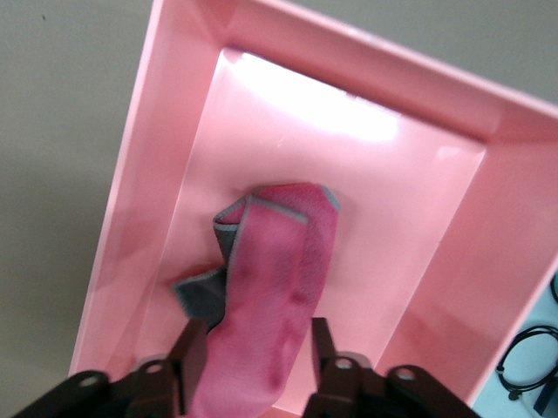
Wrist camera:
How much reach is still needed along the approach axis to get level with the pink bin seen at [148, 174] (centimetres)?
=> Roughly 5.5 cm
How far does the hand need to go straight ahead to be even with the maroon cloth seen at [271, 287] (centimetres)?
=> Roughly 10.2 cm
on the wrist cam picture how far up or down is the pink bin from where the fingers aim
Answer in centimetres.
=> 7.6 cm up
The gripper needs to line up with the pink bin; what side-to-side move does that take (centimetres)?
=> 7.1 cm to the left
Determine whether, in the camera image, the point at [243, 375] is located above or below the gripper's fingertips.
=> Below
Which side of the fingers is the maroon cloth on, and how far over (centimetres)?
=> 0.4 cm to the right
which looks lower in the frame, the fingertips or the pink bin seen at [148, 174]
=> The fingertips
